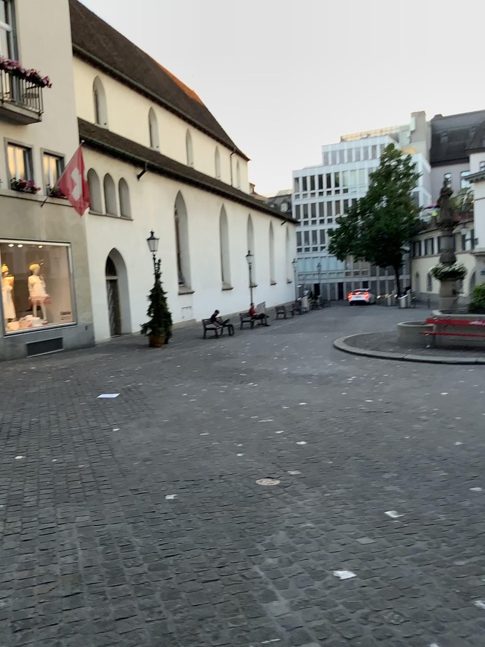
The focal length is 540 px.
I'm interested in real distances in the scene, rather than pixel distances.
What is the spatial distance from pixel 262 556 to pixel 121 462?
7.13ft

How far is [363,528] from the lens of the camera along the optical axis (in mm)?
3305

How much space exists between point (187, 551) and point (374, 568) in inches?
40.3

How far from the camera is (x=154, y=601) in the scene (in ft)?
8.28

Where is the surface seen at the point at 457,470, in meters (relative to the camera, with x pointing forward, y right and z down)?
(4.45, 1.79, 1.27)

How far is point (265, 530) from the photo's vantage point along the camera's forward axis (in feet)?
10.7

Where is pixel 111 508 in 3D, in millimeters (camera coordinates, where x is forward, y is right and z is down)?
(3725, -905, 1330)

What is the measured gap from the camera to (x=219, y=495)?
3912 millimetres

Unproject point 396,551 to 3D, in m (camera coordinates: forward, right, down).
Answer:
(2.99, 0.86, 1.31)

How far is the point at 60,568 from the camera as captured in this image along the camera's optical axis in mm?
2859

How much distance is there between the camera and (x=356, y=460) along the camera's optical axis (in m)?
4.76

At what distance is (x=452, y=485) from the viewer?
4.10 m

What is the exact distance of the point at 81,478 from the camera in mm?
4410

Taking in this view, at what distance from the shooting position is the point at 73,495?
4008 mm
